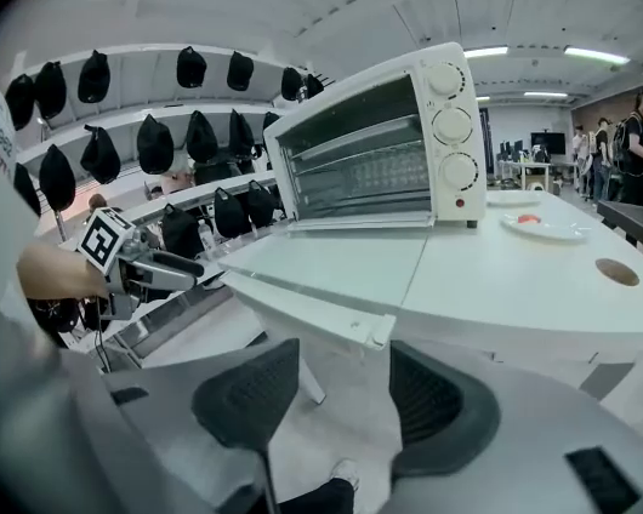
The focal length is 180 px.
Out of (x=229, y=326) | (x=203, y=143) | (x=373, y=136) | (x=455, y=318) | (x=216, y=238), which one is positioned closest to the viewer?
(x=455, y=318)

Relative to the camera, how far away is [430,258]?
191mm

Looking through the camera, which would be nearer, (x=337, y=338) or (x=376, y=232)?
(x=337, y=338)

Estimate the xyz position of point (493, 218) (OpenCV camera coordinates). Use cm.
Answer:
(29.5, -6.4, 23.2)

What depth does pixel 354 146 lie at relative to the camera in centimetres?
32.8

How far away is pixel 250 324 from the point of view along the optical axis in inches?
47.97

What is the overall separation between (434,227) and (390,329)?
223 millimetres

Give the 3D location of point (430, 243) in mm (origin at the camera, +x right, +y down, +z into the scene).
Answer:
(150, -18, 226)

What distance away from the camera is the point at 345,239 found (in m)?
0.330

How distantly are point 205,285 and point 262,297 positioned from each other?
1615mm

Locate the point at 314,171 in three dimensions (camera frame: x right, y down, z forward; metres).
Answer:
(-0.021, -0.230, 0.465)

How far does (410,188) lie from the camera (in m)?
0.447

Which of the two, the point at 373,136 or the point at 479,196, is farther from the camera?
the point at 373,136

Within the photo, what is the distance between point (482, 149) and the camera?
15.6cm

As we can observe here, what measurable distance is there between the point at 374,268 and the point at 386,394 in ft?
2.622

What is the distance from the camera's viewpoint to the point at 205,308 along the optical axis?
1.503 m

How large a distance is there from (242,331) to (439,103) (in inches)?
55.15

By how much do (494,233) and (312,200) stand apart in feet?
1.355

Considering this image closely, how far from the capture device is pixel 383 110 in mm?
263

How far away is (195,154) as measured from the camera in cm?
72.0

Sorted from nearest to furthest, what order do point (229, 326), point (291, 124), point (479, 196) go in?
point (479, 196)
point (291, 124)
point (229, 326)

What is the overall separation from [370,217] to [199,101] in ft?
5.843

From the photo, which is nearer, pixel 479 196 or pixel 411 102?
pixel 479 196
